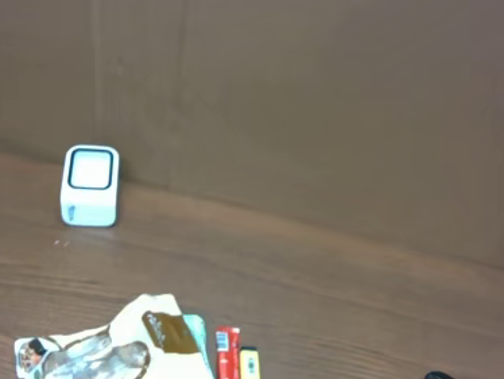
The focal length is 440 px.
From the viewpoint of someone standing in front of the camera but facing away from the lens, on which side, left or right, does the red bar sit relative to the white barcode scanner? right
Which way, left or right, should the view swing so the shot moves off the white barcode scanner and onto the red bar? right
